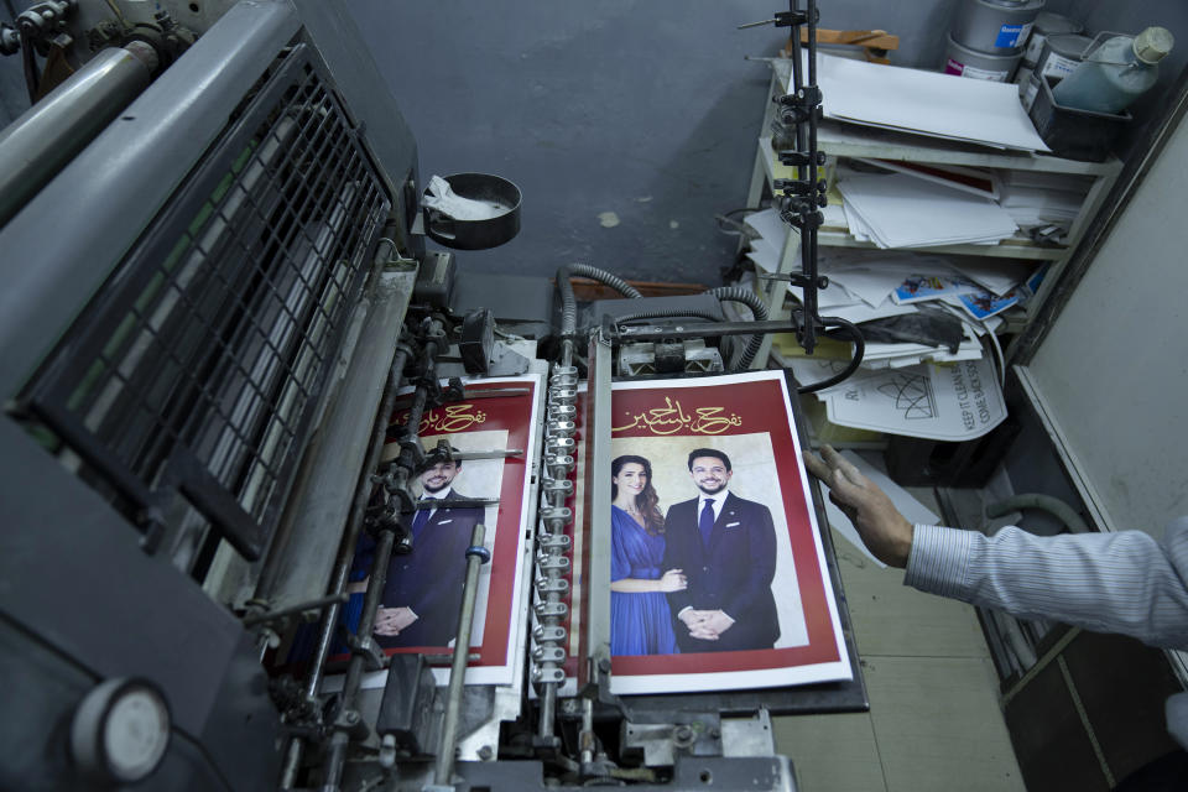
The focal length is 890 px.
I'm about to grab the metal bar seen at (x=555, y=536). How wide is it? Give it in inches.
1.3 inches.

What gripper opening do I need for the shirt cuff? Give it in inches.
3.6 inches.

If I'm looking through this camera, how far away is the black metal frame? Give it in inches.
38.9 inches.

